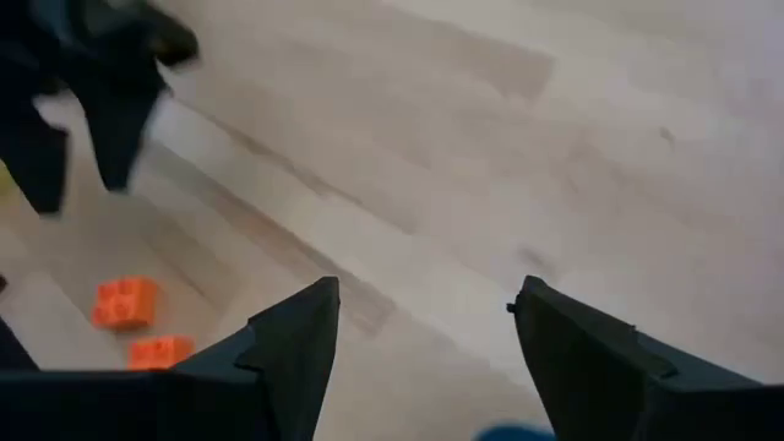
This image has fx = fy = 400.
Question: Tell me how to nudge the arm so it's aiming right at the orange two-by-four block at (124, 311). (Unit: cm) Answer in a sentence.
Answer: Depth aside, aligning with the orange two-by-four block at (124, 311) needs a move of 19.5 cm left and 9.6 cm down.

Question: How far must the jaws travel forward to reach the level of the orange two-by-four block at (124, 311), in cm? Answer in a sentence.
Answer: In the pointing direction, the distance still to close between the jaws and the orange two-by-four block at (124, 311) is 13.5 cm.

